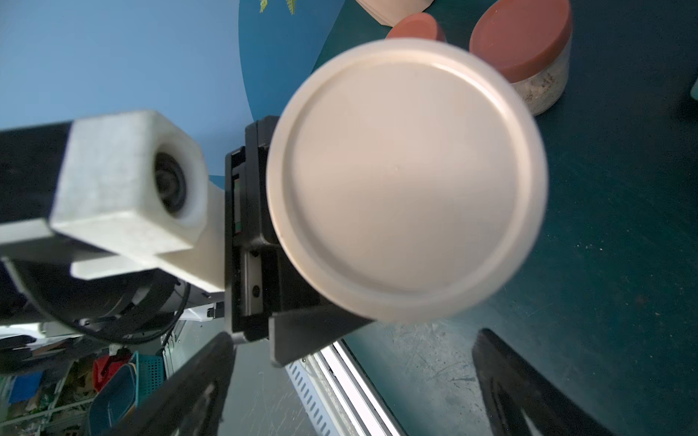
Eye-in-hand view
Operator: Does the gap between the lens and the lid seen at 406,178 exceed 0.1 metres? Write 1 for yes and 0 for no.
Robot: 0
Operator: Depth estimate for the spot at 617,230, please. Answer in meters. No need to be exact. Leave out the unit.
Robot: 0.25
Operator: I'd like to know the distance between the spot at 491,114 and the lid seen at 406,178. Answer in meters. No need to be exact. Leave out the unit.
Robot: 0.03
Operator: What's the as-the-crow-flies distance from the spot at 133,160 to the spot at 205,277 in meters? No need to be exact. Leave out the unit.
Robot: 0.06
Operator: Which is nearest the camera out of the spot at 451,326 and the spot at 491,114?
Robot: spot at 491,114
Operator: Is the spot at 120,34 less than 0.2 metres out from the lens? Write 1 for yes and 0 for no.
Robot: 0
